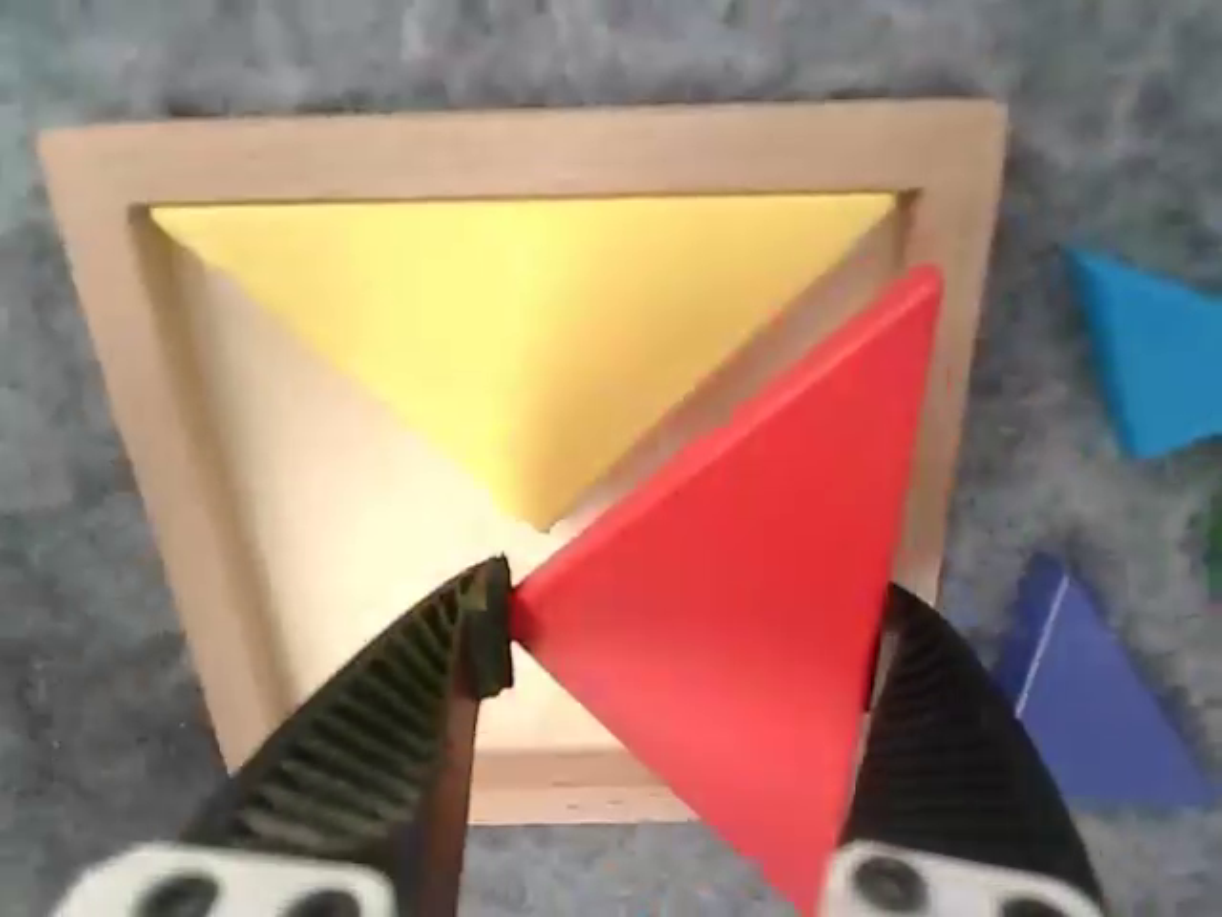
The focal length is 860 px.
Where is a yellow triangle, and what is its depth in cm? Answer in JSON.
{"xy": [537, 323], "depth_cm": 11.6}
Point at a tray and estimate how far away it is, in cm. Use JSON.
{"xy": [516, 149], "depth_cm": 10.9}
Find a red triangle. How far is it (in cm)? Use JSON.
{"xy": [745, 593], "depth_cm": 11.1}
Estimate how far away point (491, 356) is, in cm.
11.9
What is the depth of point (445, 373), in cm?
12.1
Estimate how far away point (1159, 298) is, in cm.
11.4
